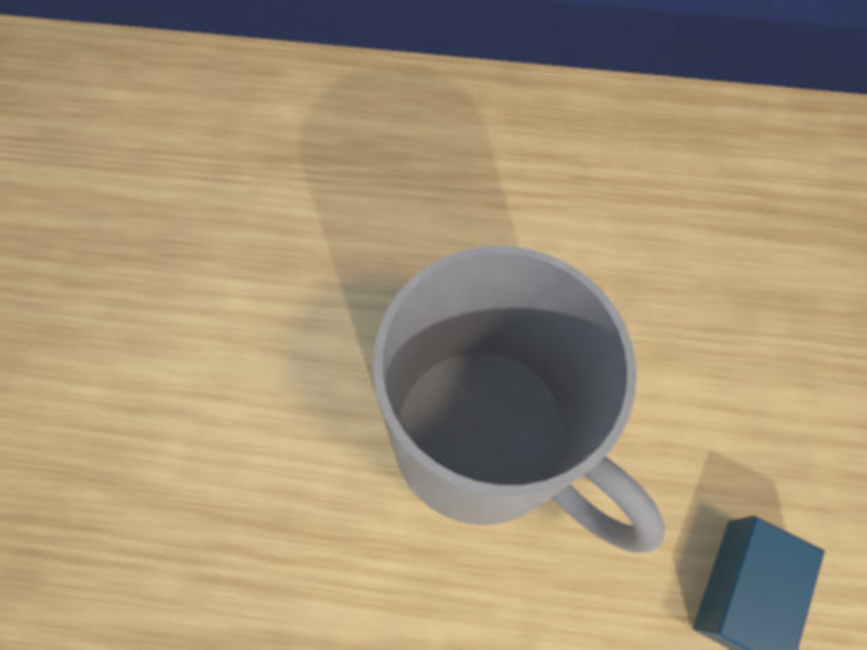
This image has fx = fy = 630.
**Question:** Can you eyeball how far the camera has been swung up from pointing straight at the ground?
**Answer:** about 22 deg

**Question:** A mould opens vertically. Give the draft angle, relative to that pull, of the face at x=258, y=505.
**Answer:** about 90 deg

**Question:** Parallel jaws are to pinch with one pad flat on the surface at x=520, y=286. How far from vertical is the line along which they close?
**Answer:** about 90 deg

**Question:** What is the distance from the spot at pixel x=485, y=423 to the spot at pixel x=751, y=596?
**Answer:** about 12.9 centimetres

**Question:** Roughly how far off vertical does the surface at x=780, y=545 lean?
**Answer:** about 90 deg

